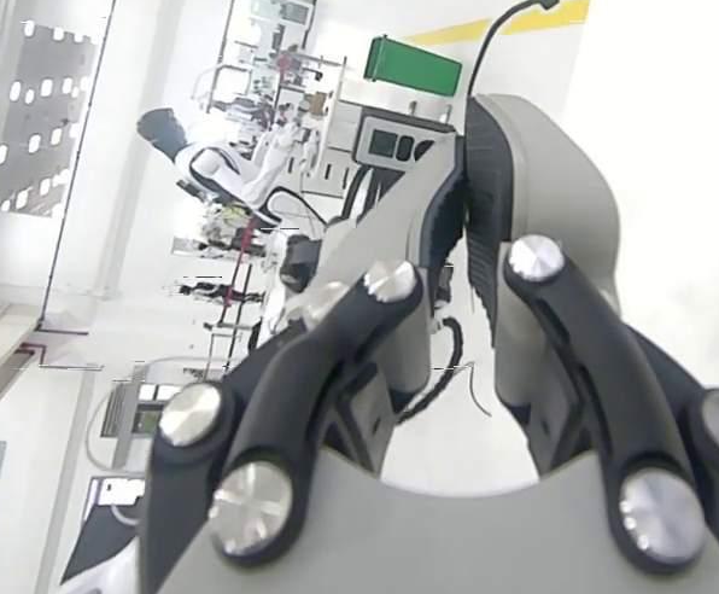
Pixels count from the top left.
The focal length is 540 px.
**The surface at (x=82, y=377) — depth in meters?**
7.11 meters.

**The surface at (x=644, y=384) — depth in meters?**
0.07 meters.

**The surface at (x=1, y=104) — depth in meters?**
6.34 meters.

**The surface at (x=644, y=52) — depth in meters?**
0.39 meters.

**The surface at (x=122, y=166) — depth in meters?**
6.68 meters.

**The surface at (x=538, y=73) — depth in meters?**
1.85 meters.

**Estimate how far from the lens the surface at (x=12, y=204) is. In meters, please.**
6.80 meters.

